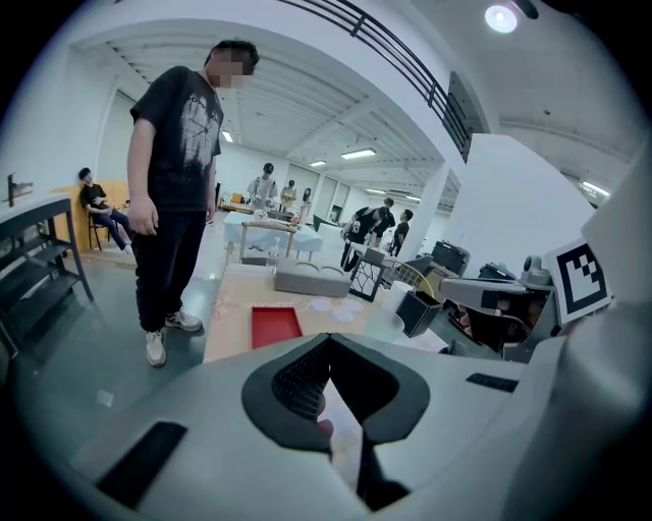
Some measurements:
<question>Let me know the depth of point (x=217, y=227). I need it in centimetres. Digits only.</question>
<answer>306.2</answer>
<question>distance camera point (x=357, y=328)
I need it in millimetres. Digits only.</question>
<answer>388</answer>
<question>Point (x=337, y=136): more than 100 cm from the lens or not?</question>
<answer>yes</answer>
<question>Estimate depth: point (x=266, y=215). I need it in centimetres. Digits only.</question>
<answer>180.3</answer>
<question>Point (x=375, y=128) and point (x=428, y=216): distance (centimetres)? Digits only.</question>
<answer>185.8</answer>
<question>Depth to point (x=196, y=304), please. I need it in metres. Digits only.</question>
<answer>1.053</answer>
